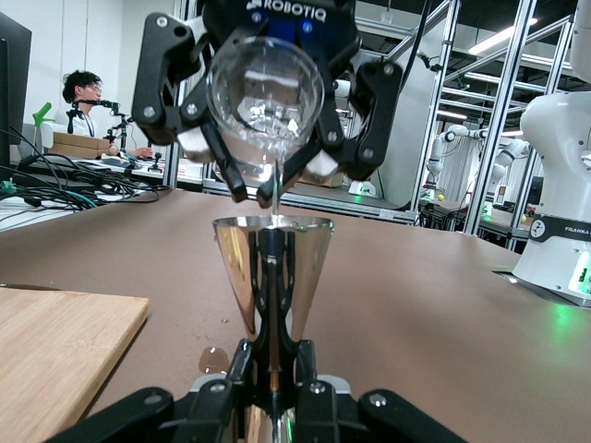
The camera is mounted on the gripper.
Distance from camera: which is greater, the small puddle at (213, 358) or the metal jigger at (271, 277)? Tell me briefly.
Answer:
I'd go with the small puddle.
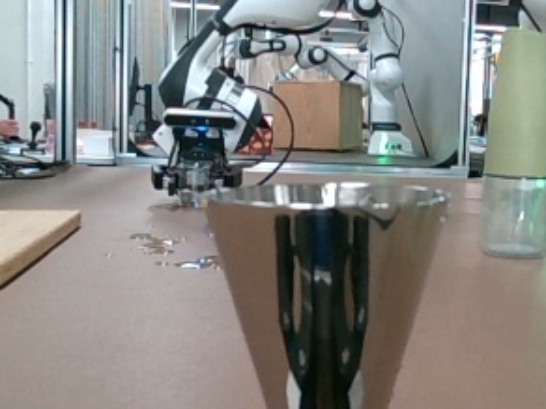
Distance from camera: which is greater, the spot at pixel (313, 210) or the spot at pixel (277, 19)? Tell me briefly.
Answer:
I'd go with the spot at pixel (277, 19).
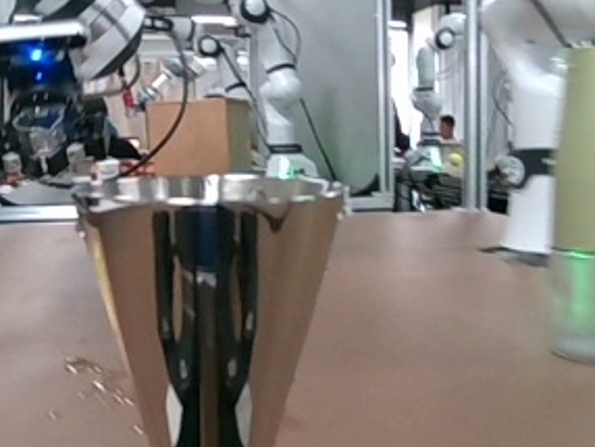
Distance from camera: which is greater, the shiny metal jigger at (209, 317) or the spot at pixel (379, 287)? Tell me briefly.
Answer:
I'd go with the spot at pixel (379, 287).
